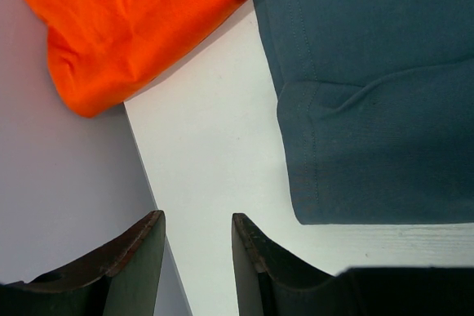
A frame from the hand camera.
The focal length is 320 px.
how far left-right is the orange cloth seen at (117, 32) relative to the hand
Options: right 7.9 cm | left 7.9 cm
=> left 7.9 cm
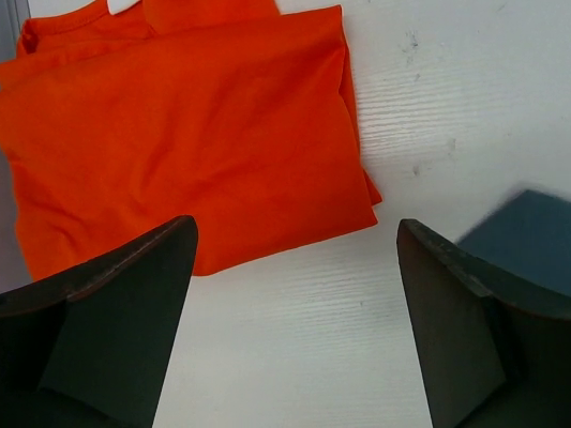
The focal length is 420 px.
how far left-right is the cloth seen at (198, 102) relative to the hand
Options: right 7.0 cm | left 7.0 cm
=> left 7.0 cm
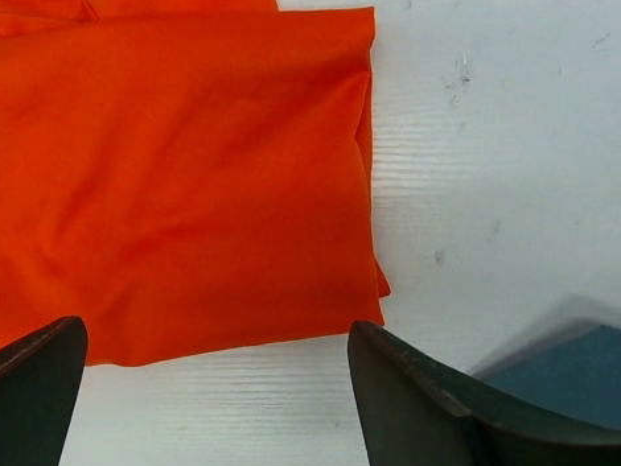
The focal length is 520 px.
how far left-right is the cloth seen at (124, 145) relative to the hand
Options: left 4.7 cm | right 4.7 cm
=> left 4.7 cm
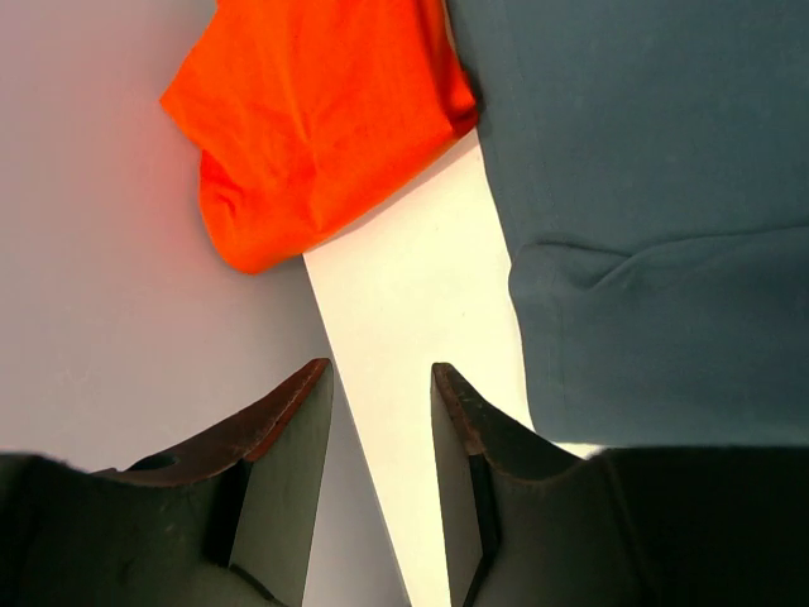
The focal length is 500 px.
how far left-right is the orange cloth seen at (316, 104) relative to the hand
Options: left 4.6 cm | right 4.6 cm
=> left 4.6 cm
